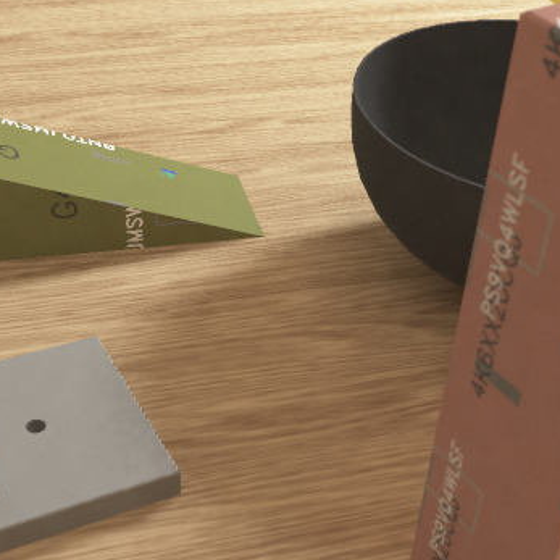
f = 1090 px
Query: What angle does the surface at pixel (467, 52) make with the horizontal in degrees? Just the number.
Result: 84
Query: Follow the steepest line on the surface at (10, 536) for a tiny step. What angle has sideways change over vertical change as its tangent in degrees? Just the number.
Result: 1
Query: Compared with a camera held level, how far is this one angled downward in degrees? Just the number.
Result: 35
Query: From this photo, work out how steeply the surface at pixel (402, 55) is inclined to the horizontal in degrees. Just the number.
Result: 87
